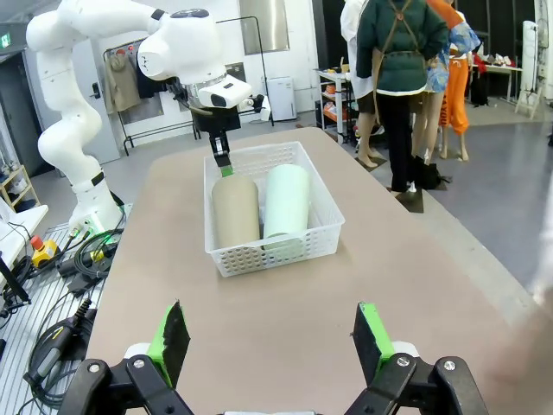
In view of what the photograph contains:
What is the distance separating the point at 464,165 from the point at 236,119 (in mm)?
2595

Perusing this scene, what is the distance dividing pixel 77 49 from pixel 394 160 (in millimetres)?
3713

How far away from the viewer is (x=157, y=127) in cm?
391.6

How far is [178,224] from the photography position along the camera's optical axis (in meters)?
0.647

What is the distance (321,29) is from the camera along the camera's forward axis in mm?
3498

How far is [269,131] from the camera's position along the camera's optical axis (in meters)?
3.680

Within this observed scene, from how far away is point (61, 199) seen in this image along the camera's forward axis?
305.1 cm

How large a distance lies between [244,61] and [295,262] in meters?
3.734

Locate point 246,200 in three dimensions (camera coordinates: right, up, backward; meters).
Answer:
(-0.049, 0.032, -0.511)

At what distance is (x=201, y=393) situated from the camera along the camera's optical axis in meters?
0.328

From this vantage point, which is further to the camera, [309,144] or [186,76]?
[309,144]

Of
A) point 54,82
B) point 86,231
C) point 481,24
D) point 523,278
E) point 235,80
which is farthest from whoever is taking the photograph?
point 481,24

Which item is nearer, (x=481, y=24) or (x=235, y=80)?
(x=235, y=80)

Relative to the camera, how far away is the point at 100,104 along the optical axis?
10.819 feet

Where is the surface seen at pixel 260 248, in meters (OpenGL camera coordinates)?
(-0.024, -0.042, -0.456)

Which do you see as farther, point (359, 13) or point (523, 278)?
point (359, 13)

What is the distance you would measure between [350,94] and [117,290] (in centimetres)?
284.0

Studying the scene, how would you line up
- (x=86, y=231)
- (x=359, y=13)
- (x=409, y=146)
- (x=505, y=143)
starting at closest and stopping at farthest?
(x=86, y=231)
(x=359, y=13)
(x=409, y=146)
(x=505, y=143)

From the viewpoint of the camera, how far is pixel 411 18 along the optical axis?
1458mm

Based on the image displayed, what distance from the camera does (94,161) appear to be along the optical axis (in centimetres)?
82.4

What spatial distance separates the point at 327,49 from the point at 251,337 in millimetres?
4071

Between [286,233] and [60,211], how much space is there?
3.288 m

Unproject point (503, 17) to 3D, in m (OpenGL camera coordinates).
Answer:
(3.708, 3.305, -3.369)
